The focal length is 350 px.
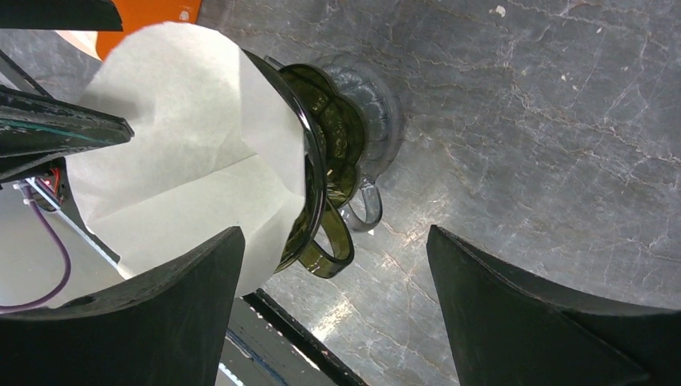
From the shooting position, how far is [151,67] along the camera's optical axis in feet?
0.401

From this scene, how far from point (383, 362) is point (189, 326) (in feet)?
1.056

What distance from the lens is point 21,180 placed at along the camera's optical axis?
50.2 cm

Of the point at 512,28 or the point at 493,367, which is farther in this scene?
the point at 512,28

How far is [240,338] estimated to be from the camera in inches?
17.22

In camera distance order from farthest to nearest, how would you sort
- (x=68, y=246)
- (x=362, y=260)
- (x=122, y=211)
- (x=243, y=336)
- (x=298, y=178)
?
(x=68, y=246)
(x=243, y=336)
(x=362, y=260)
(x=122, y=211)
(x=298, y=178)

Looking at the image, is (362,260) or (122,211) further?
(362,260)

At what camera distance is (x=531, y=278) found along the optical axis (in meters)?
0.090

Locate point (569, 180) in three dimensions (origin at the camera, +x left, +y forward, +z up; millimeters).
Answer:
(-173, 258, 10)

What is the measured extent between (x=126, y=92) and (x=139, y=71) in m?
0.012

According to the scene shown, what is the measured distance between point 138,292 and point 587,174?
11.39 inches

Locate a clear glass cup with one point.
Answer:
(378, 105)

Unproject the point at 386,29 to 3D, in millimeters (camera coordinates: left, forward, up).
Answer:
(-37, 272, 129)

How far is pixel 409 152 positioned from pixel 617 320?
0.252 metres

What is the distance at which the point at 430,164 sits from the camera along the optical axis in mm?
291

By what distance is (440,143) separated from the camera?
0.283 metres

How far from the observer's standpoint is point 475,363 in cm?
10.0

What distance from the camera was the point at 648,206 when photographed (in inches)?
9.65
